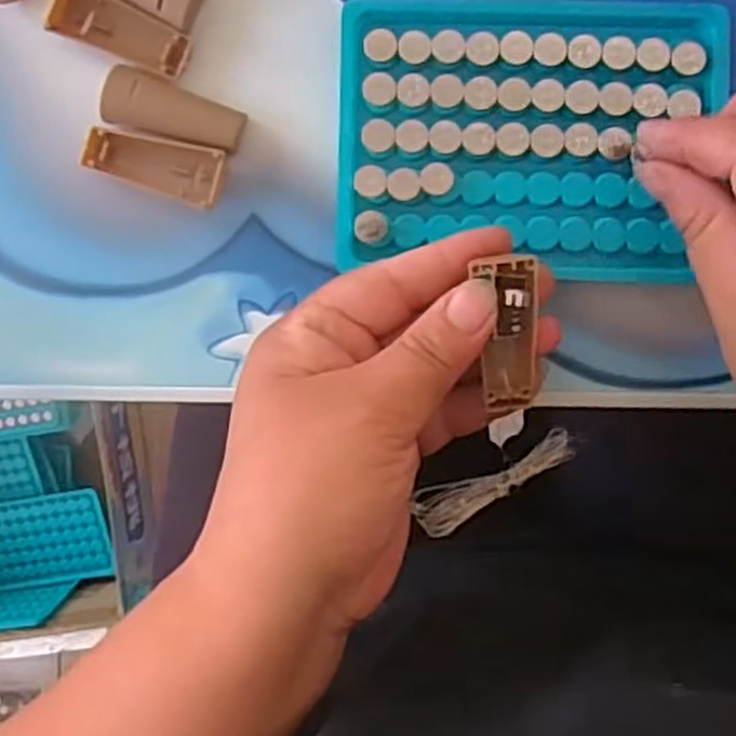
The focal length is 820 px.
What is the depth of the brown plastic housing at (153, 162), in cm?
29.1
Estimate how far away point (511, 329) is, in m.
0.257
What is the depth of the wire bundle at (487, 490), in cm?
30.2
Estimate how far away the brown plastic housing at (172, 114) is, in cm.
28.9
